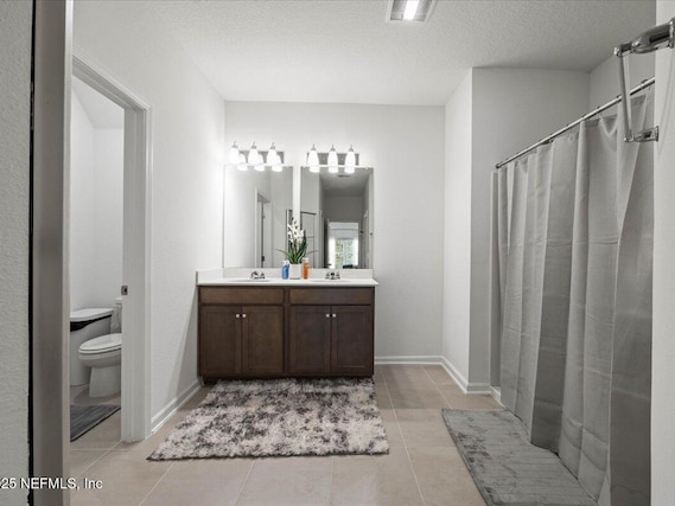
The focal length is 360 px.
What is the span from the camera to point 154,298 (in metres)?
2.22

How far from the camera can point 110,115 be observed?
138 inches

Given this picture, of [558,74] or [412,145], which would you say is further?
[412,145]

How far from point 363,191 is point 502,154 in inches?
51.5

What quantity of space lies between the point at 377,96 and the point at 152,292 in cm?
251

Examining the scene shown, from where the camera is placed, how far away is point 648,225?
1.33m

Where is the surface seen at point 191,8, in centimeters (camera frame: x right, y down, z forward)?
(-87, -146, 218)

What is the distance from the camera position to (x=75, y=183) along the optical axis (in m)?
3.43

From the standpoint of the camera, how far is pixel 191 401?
2700 mm

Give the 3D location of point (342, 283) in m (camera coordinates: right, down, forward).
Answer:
(0.04, 0.25, 2.96)

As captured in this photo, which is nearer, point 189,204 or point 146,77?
point 146,77

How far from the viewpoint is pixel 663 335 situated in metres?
0.77

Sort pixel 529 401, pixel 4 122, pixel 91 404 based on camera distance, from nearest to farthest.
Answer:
pixel 4 122
pixel 529 401
pixel 91 404

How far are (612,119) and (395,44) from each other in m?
1.51

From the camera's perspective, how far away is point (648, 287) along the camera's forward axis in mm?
1318

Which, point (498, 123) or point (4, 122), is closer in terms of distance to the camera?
point (4, 122)

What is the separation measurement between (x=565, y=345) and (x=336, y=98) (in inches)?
110

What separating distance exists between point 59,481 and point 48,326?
0.23 m

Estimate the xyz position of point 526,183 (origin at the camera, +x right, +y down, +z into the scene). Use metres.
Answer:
(1.20, -0.44, 2.24)

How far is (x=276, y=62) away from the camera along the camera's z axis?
2772 millimetres

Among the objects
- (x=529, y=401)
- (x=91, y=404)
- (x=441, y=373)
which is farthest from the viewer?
(x=441, y=373)

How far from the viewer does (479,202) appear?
280cm

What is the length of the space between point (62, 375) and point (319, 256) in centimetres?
306
